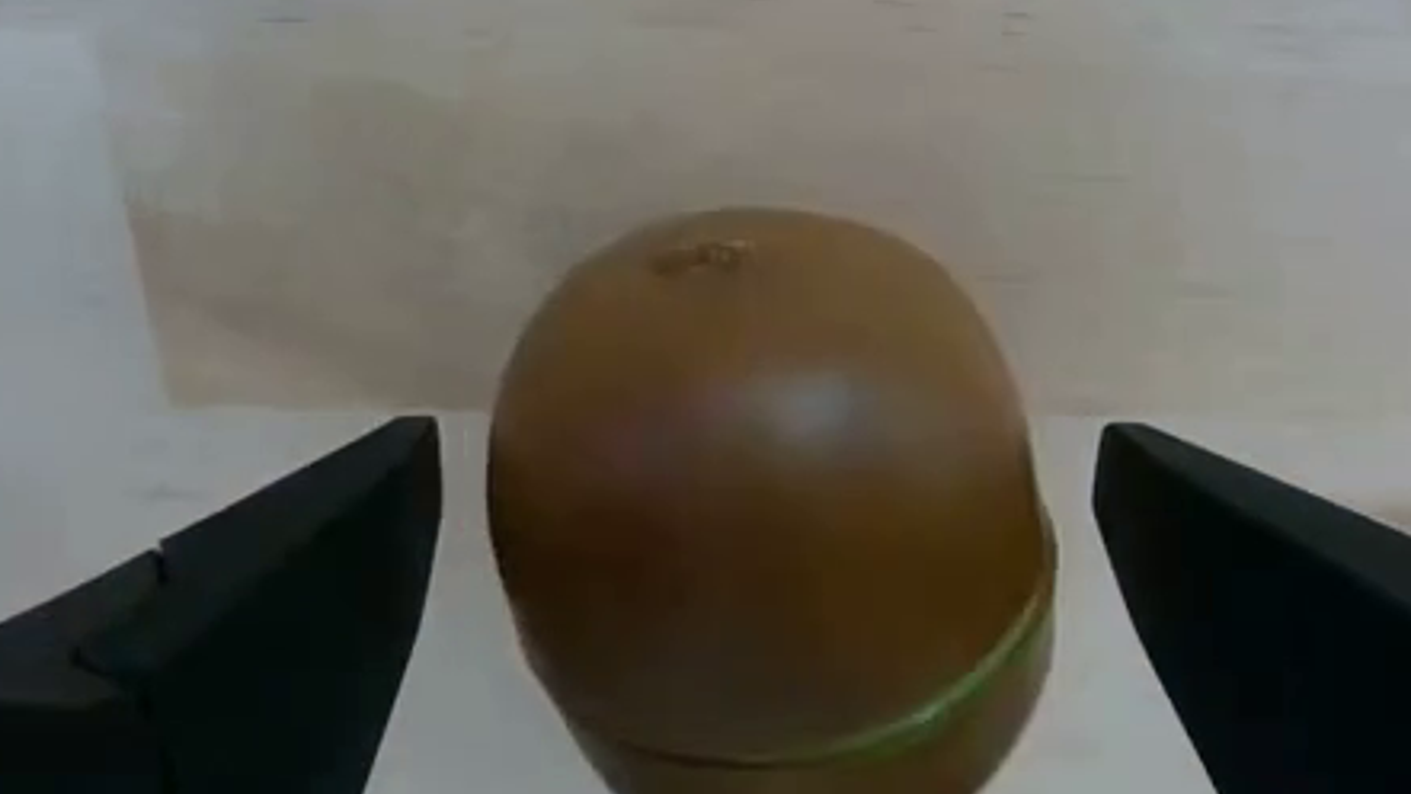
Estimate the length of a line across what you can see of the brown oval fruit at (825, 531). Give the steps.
Actual size ≈ 5.3 cm
Opposite edges: (494, 531), (1047, 531)
Size in pixels = 1047 - 494 = 553 px
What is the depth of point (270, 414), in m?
0.129
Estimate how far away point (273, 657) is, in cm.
7.1
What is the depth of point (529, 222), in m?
0.117
